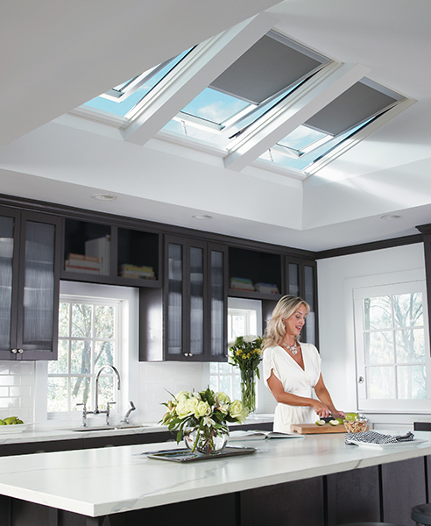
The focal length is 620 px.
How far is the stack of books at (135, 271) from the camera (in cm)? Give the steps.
Opposite edges: (119, 270), (155, 274)
Physical span ≈ 29.0 cm
Span in the image = √((155 - 119)² + (274 - 270)²) = 36 px
Depth = focal length × physical span / span in the image = 620 × 29.0 / 36 = 499.4 cm
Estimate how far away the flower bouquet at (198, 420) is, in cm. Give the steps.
Opposite edges: (160, 420), (245, 420)
Physical span ≈ 32.0 cm
Span in the image = 245 - 160 = 85 px
Depth = focal length × physical span / span in the image = 620 × 32.0 / 85 = 233.4 cm
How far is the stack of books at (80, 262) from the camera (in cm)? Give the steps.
Opposite edges: (65, 262), (100, 265)
Physical span ≈ 26.9 cm
Span in the image = √((100 - 65)² + (265 - 262)²) = 35 px
Depth = focal length × physical span / span in the image = 620 × 26.9 / 35 = 476.5 cm
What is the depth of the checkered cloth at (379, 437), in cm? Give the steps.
Opposite edges: (345, 437), (414, 438)
Physical span ≈ 31.6 cm
Span in the image = √((414 - 345)² + (438 - 437)²) = 69 px
Depth = focal length × physical span / span in the image = 620 × 31.6 / 69 = 283.9 cm
